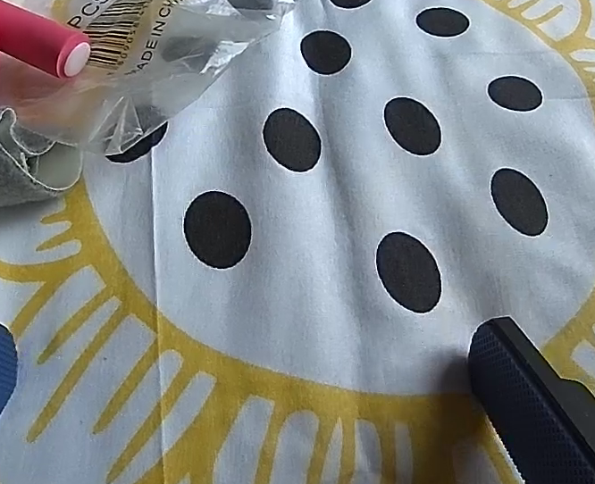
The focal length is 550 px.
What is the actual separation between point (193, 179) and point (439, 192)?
0.06 metres

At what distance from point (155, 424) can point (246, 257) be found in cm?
4.3

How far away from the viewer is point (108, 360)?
0.366 ft

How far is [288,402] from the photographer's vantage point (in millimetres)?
110

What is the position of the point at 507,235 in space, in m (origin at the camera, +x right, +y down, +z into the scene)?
(0.053, -0.001, 0.133)

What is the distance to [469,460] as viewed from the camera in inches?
4.13

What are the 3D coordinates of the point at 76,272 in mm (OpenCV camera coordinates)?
(-51, 8, 121)

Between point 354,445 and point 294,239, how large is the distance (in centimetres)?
4.9

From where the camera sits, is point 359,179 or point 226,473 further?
point 359,179

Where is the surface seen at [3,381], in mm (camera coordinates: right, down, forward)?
(-60, 31, 100)

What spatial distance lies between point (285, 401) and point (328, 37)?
0.369ft

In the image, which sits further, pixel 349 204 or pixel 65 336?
pixel 349 204

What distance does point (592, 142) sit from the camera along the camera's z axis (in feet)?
0.49

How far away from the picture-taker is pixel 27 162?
0.12 metres

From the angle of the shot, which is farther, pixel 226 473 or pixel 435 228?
pixel 435 228

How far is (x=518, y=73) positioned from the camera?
0.538ft

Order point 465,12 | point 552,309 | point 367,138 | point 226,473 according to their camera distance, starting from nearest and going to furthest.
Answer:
point 226,473, point 552,309, point 367,138, point 465,12

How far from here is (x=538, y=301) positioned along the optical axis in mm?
124

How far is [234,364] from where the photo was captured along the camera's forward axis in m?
0.11

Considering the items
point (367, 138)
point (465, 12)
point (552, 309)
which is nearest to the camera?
point (552, 309)

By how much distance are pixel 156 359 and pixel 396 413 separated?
0.168 ft

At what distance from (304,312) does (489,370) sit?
4.2 cm

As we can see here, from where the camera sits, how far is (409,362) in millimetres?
116
